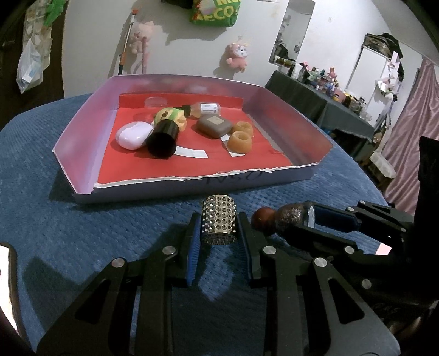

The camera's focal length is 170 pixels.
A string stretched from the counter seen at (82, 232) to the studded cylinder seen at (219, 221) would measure 12.7 cm.
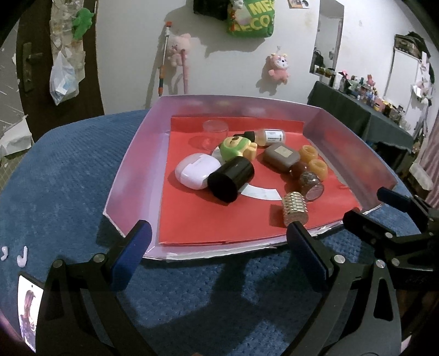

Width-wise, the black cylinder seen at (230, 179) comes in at 3.0 cm.
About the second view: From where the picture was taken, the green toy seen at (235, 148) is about 20.5 cm away.
